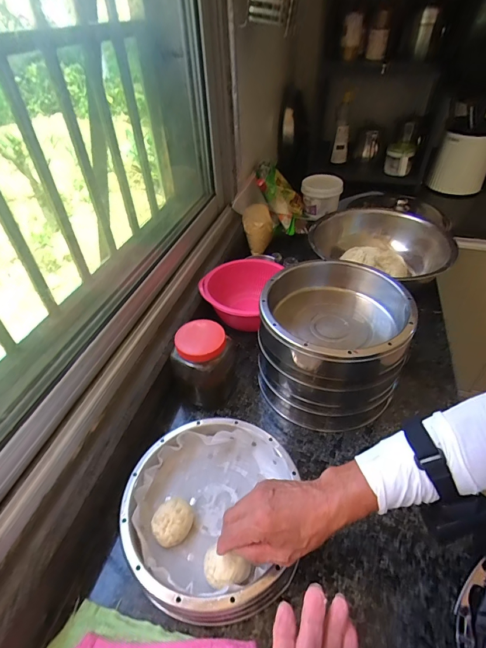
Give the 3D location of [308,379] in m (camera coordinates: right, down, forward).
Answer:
(0.095, 0.081, 0.524)

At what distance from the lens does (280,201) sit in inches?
42.57

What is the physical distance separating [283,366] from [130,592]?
0.350 metres

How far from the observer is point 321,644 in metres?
0.309

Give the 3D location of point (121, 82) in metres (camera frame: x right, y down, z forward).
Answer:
(-0.258, -0.511, 0.758)

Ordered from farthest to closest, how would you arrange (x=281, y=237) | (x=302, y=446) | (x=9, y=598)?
(x=281, y=237) > (x=302, y=446) > (x=9, y=598)

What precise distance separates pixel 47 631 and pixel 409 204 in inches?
49.80

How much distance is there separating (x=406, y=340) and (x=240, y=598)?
0.384 metres

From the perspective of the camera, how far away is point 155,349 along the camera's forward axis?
2.094ft

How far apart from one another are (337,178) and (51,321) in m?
0.906

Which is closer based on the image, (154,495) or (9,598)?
(9,598)

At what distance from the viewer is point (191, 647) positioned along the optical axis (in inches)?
15.74

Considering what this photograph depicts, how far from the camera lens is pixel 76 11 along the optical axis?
604 millimetres

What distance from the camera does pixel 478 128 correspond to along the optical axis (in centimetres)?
128.3

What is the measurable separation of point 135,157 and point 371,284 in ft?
2.083

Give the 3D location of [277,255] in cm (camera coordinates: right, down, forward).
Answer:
(8.8, -17.4, 90.7)

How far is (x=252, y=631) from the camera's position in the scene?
0.414 meters

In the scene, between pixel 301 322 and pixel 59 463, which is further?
pixel 301 322

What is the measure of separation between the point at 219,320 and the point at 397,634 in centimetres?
55.0

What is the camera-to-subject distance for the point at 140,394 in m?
0.585

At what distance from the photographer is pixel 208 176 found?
2.946 ft

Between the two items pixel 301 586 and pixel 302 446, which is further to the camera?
pixel 302 446

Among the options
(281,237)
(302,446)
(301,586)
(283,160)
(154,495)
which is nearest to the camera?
(301,586)
